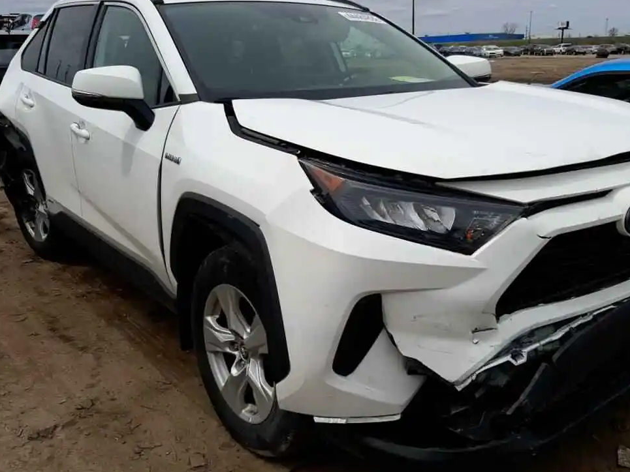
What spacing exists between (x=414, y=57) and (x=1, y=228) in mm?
4264

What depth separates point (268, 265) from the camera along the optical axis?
2.23 m

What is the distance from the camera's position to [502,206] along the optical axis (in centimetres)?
201

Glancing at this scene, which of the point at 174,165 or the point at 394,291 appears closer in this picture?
the point at 394,291

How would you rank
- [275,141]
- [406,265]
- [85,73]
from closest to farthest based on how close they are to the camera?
[406,265], [275,141], [85,73]

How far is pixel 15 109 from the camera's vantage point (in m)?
4.77

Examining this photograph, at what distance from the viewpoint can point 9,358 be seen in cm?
369

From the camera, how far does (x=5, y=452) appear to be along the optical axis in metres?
2.86

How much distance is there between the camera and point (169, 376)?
3419mm

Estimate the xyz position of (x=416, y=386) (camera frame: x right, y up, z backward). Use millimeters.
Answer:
(307, -458, -2106)

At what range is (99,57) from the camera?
3851 mm

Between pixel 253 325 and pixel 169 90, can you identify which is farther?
pixel 169 90

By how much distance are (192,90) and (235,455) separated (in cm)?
147

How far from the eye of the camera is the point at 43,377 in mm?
3472

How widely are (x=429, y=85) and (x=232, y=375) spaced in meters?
1.68

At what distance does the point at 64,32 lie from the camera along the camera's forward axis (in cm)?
447

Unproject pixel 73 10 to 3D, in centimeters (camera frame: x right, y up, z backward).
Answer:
(-151, 142, -443)

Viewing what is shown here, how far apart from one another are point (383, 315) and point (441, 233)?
0.30m

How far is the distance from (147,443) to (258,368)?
0.67m

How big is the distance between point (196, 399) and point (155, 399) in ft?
0.63

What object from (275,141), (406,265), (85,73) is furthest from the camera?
(85,73)

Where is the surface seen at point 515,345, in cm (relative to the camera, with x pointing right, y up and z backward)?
(59, -33, -204)

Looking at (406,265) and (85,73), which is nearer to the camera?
(406,265)
